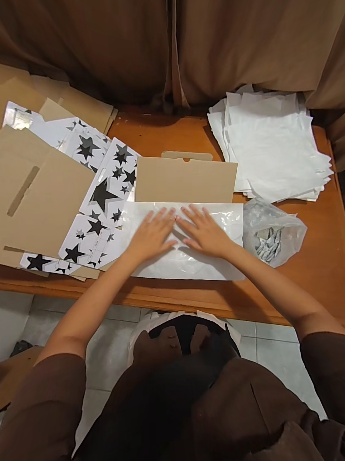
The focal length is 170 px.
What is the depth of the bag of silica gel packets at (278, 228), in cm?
51.3
